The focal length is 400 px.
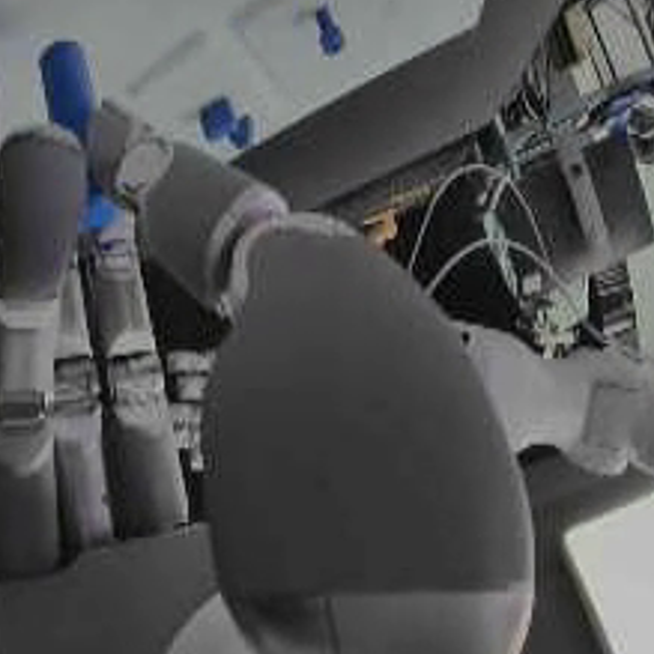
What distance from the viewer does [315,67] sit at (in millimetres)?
259

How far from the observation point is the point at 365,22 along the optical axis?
0.758ft

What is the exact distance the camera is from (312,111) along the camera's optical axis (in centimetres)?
34.4

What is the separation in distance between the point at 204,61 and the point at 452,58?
0.262 metres

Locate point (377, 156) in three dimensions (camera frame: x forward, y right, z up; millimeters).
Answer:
(593, 83, 199)

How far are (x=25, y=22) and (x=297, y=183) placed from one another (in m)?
0.437

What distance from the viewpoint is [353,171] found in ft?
2.021

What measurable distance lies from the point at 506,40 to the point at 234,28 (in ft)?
1.015

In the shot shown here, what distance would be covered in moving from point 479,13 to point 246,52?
20.5 centimetres

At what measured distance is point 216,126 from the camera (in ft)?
0.757

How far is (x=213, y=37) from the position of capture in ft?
0.598

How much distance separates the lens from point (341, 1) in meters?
0.199

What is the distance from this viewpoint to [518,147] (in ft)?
3.917

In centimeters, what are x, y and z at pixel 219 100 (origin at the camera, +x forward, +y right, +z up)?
(23.1, -6.2, 11.5)

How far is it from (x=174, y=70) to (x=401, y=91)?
0.259 meters

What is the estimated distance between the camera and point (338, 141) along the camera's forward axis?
449mm

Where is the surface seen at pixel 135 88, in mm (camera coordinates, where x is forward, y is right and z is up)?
(187, -99, 107)
